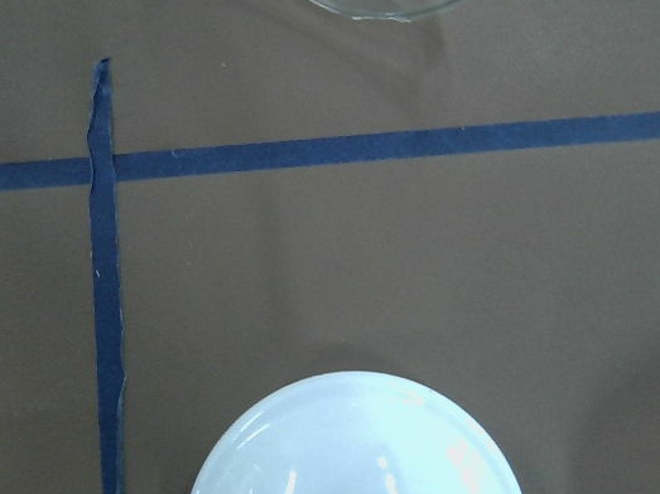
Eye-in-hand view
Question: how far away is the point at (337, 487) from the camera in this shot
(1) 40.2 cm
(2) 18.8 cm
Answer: (2)

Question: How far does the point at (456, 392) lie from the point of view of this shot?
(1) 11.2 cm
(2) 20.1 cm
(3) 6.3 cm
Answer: (2)

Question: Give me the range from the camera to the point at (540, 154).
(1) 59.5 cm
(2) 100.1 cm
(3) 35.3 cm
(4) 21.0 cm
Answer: (4)

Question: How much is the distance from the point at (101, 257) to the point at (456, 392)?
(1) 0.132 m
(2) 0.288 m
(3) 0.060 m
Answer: (1)

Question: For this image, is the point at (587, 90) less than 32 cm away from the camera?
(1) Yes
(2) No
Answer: (1)

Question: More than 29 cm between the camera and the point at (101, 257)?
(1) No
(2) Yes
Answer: (1)

